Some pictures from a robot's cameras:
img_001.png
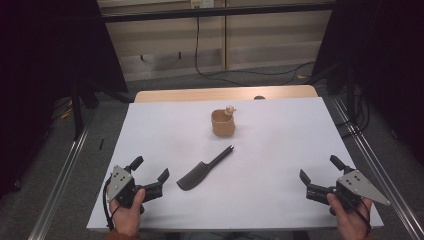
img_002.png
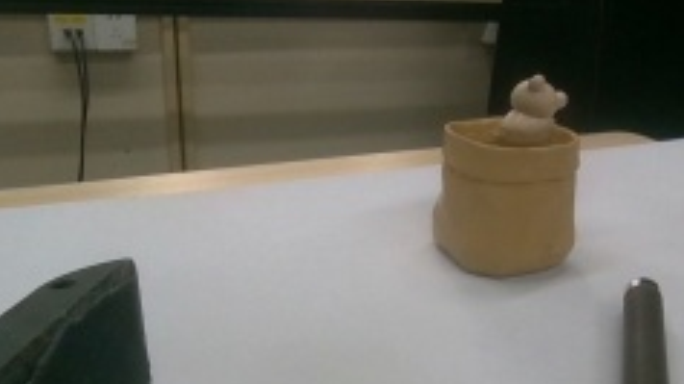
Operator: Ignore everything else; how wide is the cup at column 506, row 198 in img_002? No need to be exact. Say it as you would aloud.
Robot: seven centimetres
